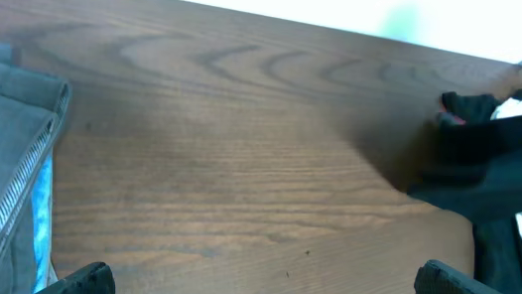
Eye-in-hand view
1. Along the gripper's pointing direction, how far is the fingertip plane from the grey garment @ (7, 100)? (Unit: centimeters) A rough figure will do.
17 centimeters.
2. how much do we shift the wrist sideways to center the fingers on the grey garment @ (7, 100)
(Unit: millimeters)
Left 197 millimeters.
